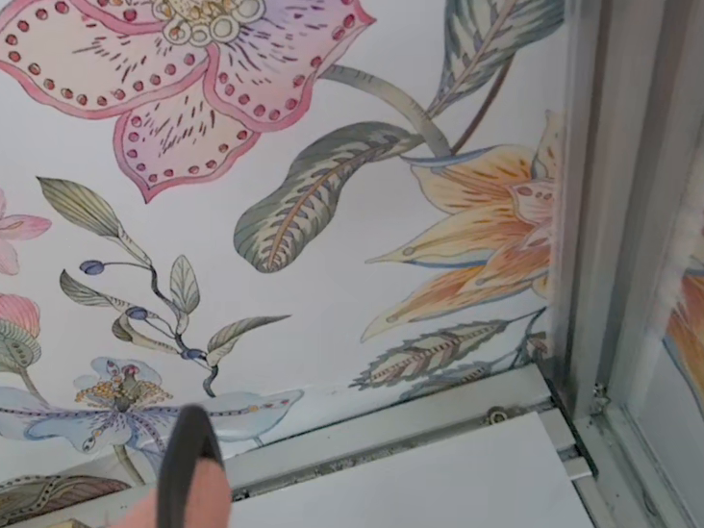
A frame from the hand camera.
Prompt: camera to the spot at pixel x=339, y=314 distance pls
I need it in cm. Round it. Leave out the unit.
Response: 39

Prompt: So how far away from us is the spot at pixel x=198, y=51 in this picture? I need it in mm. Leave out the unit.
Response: 233

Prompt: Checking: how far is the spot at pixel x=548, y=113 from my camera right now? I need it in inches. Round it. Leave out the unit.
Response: 12

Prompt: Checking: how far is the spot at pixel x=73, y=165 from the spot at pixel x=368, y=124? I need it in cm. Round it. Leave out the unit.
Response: 13

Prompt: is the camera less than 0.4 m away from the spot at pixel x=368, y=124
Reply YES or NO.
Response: YES

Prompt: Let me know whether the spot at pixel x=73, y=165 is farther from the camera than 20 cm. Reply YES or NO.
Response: YES

